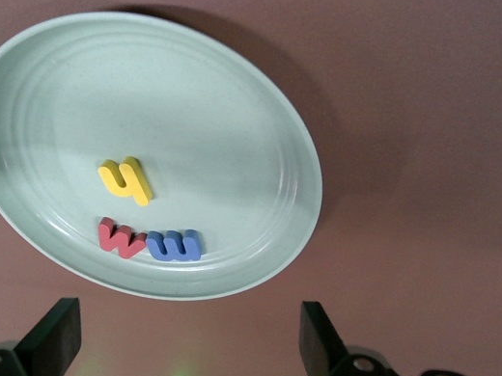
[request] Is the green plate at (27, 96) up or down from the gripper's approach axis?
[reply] up
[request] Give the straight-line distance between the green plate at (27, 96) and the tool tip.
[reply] 14.7 cm
